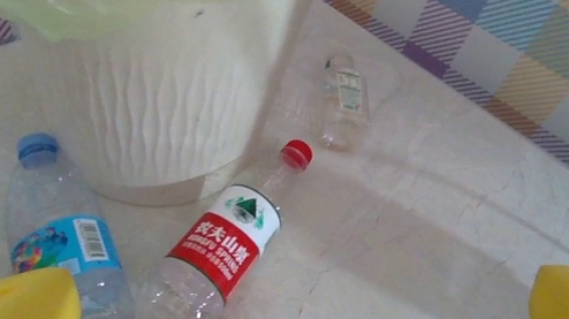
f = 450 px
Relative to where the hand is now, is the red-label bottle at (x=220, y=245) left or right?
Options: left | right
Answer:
left
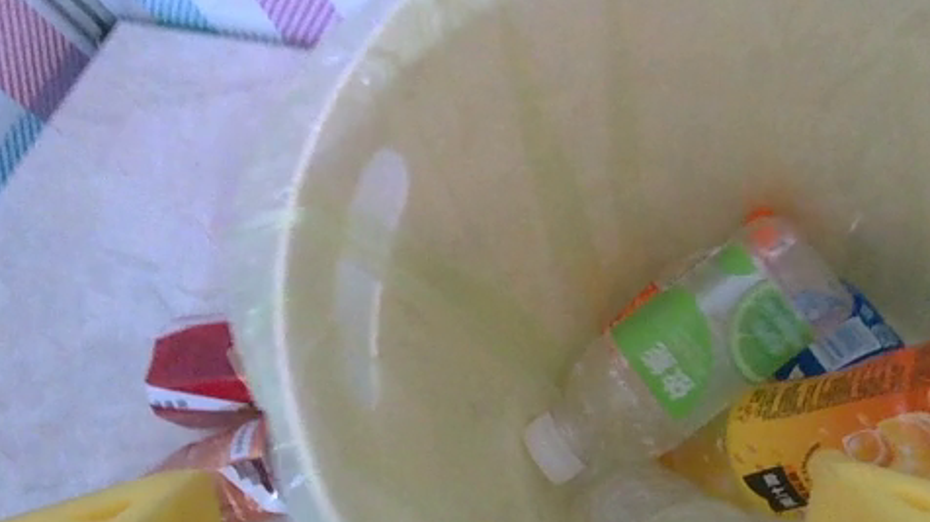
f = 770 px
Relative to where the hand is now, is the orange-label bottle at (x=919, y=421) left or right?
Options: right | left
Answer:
right
